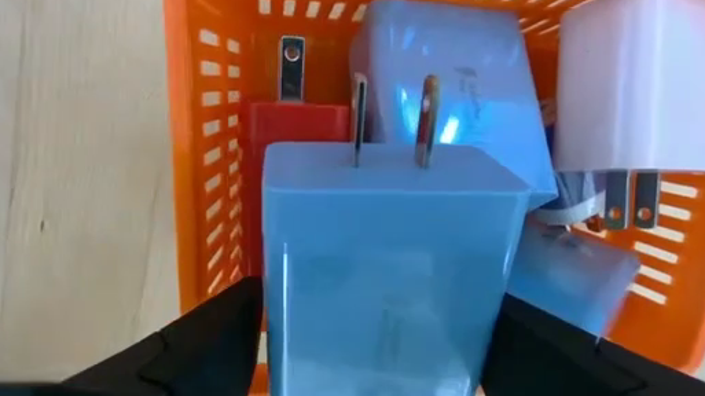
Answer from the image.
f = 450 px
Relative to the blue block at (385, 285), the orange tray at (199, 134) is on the left in the image.
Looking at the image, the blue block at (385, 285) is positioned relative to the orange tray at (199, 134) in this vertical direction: down.
